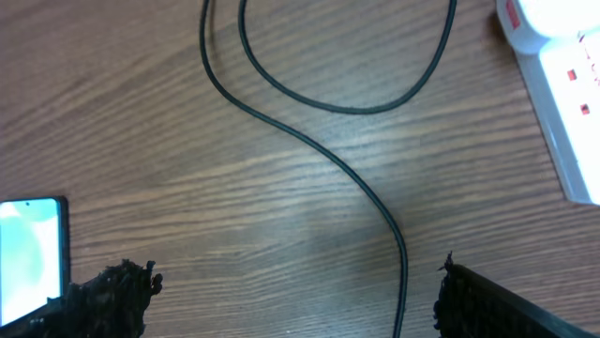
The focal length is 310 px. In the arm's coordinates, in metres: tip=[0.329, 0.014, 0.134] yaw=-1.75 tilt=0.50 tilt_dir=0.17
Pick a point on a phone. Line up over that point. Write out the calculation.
Phone: pixel (34, 225)
Where the gripper would land: (332, 219)
Offset right in the image: about -0.282 m
Offset up in the image: about -0.014 m
Image right, in the arm's axes = (cos(yaw), sin(yaw)) = (cos(-1.75), sin(-1.75)) = (-0.178, -0.984)
Image up, in the arm's axes = (-sin(yaw), cos(yaw)) = (0.984, -0.178)
Move = offset right * image right + offset up * image up = -0.282 * (-0.178, -0.984) + (-0.014) * (0.984, -0.178) = (0.036, 0.280) m
Goal = tip + move = (0.329, 0.014) + (0.036, 0.280) = (0.365, 0.294) m
Distance to move = sqrt(0.036^2 + 0.280^2) = 0.282 m
Lined up before the move (within 0.02 m)? 0.282 >= 0.02, so no
